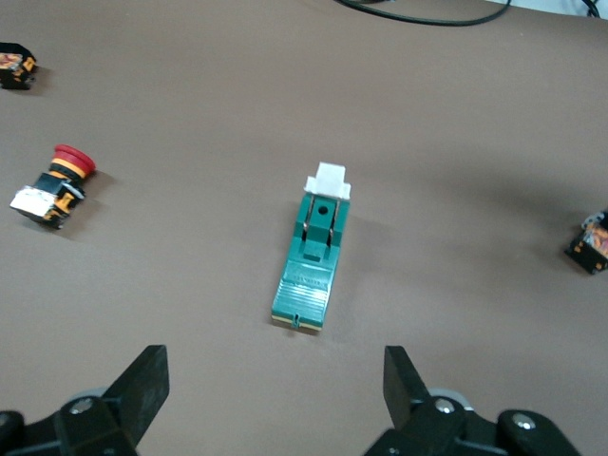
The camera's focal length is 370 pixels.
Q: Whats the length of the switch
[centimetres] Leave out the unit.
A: 14.1
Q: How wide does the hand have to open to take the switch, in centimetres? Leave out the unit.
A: 4.3
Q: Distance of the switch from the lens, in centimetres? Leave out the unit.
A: 31.6
